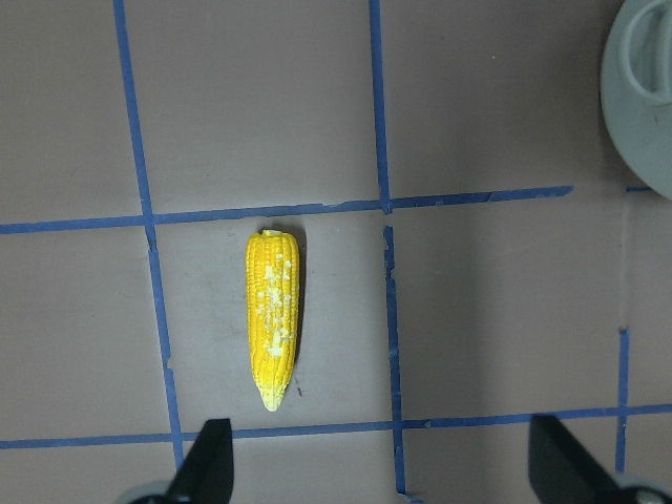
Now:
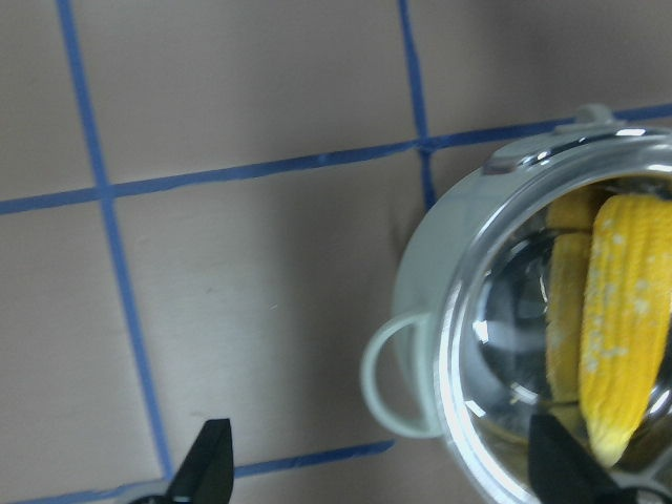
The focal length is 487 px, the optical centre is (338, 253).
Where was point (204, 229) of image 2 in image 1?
out of view
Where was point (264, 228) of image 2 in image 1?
out of view
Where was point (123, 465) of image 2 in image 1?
[351, 183]
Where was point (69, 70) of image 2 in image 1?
out of view
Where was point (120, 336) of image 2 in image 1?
[366, 69]
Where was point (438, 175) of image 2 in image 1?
out of view
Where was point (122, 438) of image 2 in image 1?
[354, 159]
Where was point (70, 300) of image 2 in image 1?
[331, 34]
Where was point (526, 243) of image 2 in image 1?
out of view
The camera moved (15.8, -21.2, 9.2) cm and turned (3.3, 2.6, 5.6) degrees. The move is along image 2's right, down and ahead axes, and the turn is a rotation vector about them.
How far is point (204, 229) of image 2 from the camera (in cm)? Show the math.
Same point in image 1: out of view, so can't triangulate
Depth by eye ≈ 37.1 cm
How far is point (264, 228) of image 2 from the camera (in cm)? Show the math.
Same point in image 1: out of view, so can't triangulate
Depth by eye ≈ 37.3 cm
